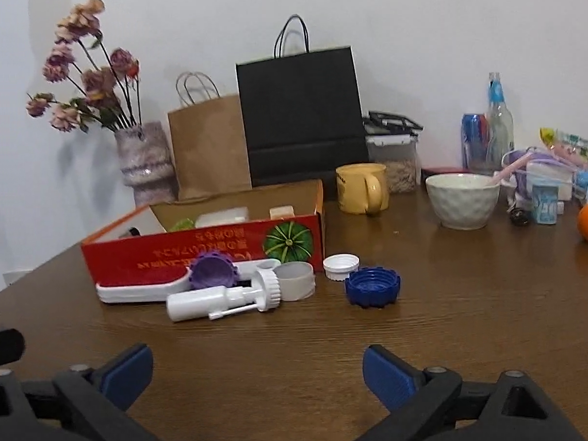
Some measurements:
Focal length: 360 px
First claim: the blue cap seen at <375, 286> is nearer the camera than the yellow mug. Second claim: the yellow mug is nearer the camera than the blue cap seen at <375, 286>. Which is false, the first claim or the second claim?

the second claim

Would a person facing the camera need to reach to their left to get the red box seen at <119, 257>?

no

